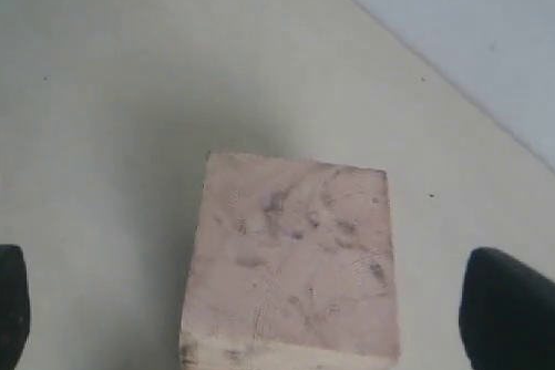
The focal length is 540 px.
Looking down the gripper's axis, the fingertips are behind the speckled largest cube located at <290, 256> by 75 mm.
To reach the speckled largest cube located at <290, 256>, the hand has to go right.
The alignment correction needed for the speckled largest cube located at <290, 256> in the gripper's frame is 19 mm right and 43 mm down.
